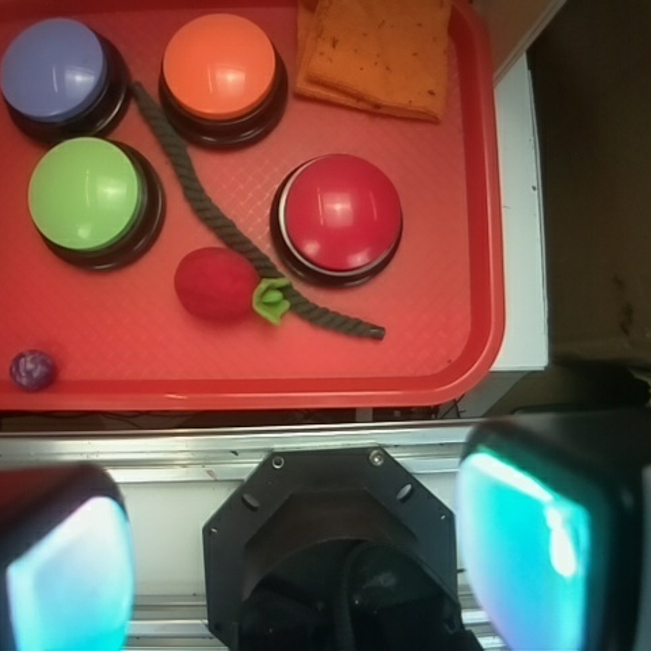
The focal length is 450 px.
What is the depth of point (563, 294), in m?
0.33
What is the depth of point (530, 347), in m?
0.31
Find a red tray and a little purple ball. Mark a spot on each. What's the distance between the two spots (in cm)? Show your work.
Red tray: pixel (482, 204), depth ≈ 30.2 cm
Little purple ball: pixel (33, 368), depth ≈ 27.4 cm
Offset in the image plane ≈ 31.2 cm
Depth offset = 30.2 − 27.4 = 2.8 cm
Straight-line distance = √(offset in the image plane² + depth offset²) = √(31.2² + 2.8²) = 31.3 cm
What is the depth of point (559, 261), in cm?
32.4
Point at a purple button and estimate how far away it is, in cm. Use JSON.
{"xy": [53, 71], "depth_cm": 26.7}
